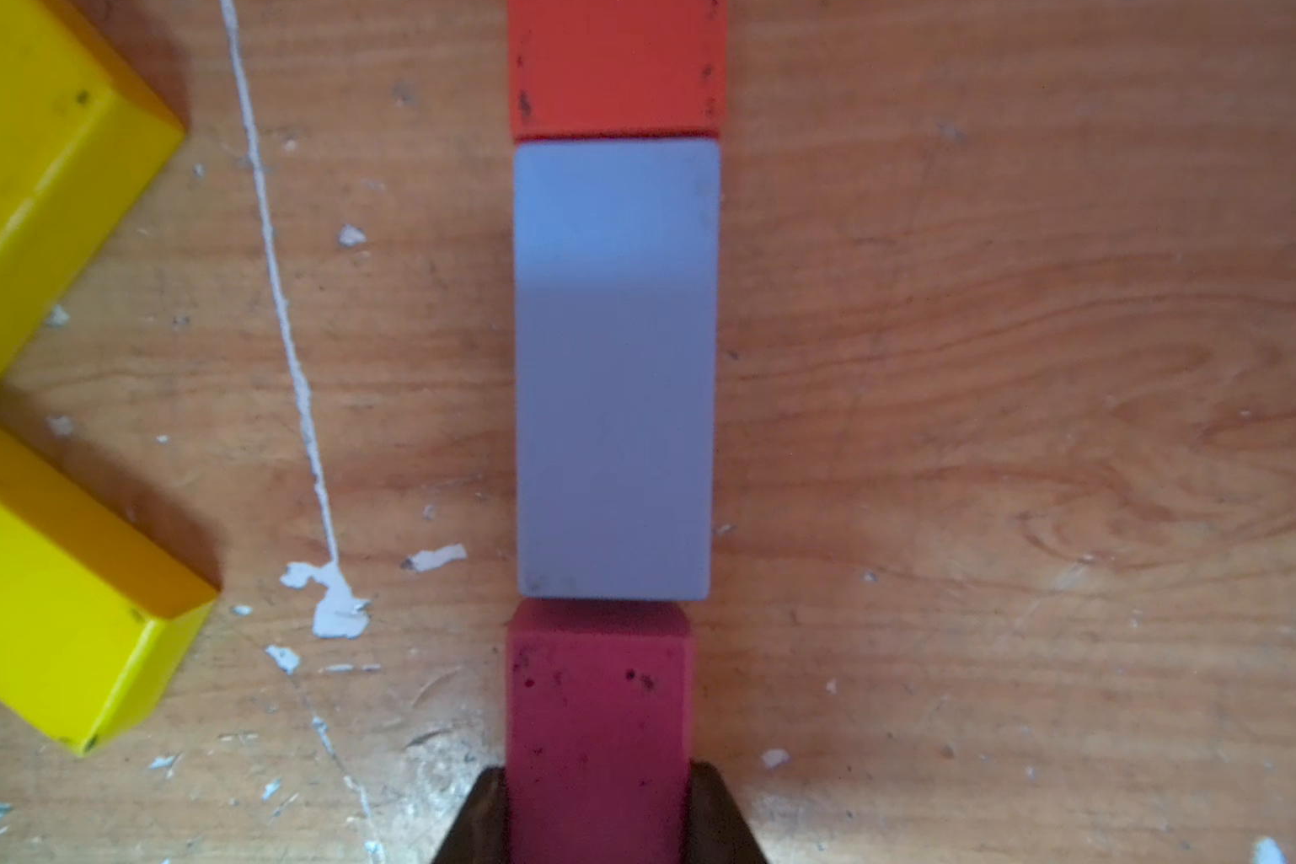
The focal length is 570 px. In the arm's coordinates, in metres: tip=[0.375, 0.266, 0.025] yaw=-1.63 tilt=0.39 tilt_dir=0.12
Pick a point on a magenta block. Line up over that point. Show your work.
Magenta block: pixel (597, 707)
Going straight down, the gripper lands at: (603, 797)
Offset right in the image ≈ 0.000 m
Offset up in the image ≈ 0.020 m
Image right, in the arm's axes = (cos(yaw), sin(yaw)) = (cos(-1.63), sin(-1.63)) = (-0.059, -0.998)
Image up, in the arm's axes = (-sin(yaw), cos(yaw)) = (0.998, -0.059)
Move = offset right × image right + offset up × image up = 0.000 × (-0.059, -0.998) + 0.020 × (0.998, -0.059) = (0.020, -0.001) m
New position = tip + move = (0.375, 0.266) + (0.020, -0.001) = (0.395, 0.265) m
Length of the move = √(0.020² + (-0.001)²) = 0.02002 m
Lined up before the move (within 0.02 m)? 0.02002 ≥ 0.02, so no
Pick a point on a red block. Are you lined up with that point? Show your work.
Red block: pixel (618, 58)
Going straight down, the gripper lands at: (603, 797)
Offset right in the image ≈ 0.002 m
Offset up in the image ≈ 0.103 m
Image right, in the arm's axes = (cos(yaw), sin(yaw)) = (cos(-1.63), sin(-1.63)) = (-0.059, -0.998)
Image up, in the arm's axes = (-sin(yaw), cos(yaw)) = (0.998, -0.059)
Move = offset right × image right + offset up × image up = 0.002 × (-0.059, -0.998) + 0.103 × (0.998, -0.059) = (0.103, -0.008) m
New position = tip + move = (0.375, 0.266) + (0.103, -0.008) = (0.478, 0.258) m
Length of the move = √(0.103² + (-0.008)²) = 0.103 m
Lined up (within 0.02 m)? 0.103 ≥ 0.02, so no
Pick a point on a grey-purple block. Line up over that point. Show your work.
Grey-purple block: pixel (614, 366)
Going straight down, the gripper lands at: (603, 797)
Offset right in the image ≈ 0.002 m
Offset up in the image ≈ 0.066 m
Image right, in the arm's axes = (cos(yaw), sin(yaw)) = (cos(-1.63), sin(-1.63)) = (-0.059, -0.998)
Image up, in the arm's axes = (-sin(yaw), cos(yaw)) = (0.998, -0.059)
Move = offset right × image right + offset up × image up = 0.002 × (-0.059, -0.998) + 0.066 × (0.998, -0.059) = (0.066, -0.006) m
New position = tip + move = (0.375, 0.266) + (0.066, -0.006) = (0.441, 0.260) m
Length of the move = √(0.066² + (-0.006)²) = 0.066 m
Lined up before the move (within 0.02 m)? 0.066 ≥ 0.02, so no
